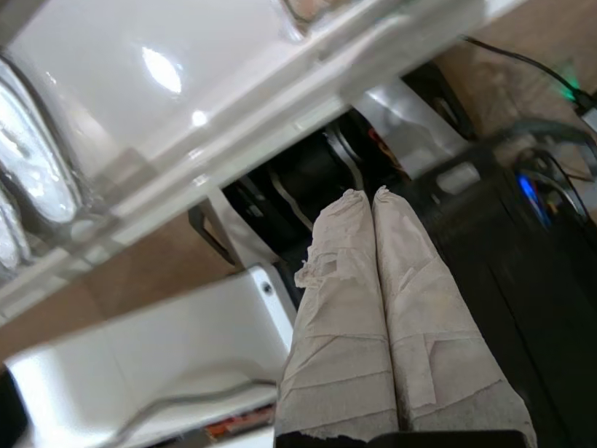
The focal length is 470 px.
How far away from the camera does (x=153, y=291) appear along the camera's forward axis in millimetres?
1495

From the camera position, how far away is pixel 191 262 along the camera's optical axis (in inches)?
54.59

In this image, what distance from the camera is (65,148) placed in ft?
2.457

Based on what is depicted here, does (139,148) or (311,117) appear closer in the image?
(311,117)

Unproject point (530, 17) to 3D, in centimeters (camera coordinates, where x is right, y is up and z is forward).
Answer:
(43.6, 38.9, 85.6)

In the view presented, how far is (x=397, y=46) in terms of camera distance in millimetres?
391

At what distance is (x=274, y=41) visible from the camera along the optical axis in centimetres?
59.4

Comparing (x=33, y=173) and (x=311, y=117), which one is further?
(x=33, y=173)

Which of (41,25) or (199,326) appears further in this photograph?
(41,25)

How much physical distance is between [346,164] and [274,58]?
30.5cm

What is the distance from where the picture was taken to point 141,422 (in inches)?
12.82

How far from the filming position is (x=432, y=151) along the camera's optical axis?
760 mm

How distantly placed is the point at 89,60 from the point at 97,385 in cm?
49.6

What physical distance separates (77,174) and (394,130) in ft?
1.693

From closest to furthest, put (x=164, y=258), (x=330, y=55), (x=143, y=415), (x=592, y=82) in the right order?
(x=143, y=415) → (x=330, y=55) → (x=592, y=82) → (x=164, y=258)

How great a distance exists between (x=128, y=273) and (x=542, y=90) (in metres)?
1.228

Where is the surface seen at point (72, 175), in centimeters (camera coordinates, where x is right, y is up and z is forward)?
(-35.7, 7.6, 76.7)

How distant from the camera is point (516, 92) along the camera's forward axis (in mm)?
939

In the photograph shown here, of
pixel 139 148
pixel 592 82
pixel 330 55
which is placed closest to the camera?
pixel 330 55

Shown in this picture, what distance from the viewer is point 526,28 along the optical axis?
86.8 centimetres

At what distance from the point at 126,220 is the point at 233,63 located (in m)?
0.242

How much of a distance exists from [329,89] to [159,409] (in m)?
0.300

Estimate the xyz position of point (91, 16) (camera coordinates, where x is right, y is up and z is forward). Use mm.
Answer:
(-264, 265, 620)
